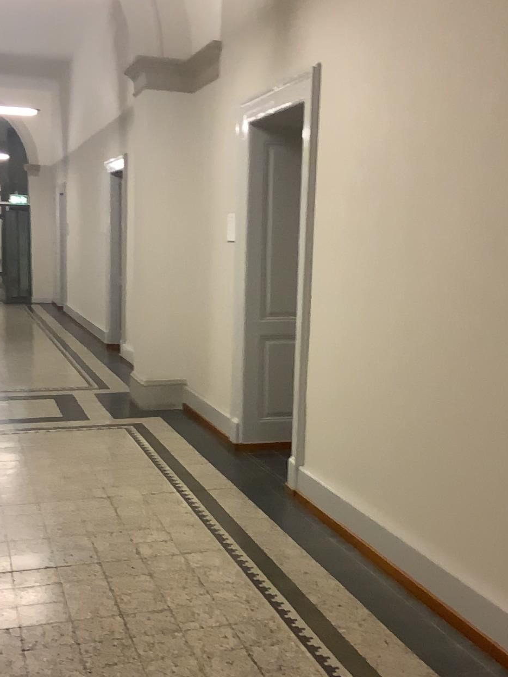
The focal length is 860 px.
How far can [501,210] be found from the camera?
10.7 ft

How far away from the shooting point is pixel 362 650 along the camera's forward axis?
10.6 feet

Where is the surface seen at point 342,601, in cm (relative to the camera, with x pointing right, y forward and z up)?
(38, 367, -113)

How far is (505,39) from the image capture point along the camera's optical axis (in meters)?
3.25

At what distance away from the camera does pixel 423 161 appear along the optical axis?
12.5 ft

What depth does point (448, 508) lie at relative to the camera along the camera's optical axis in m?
3.64

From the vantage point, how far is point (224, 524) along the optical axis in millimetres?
4653

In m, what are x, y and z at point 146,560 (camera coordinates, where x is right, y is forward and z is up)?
(-0.51, 4.07, -1.06)

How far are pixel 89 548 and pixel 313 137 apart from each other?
259 centimetres

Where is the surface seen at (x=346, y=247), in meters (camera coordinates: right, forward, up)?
(0.49, 4.62, 0.49)

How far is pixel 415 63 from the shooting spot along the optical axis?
3895 mm

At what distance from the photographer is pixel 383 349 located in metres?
4.22

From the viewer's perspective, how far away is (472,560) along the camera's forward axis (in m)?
3.45
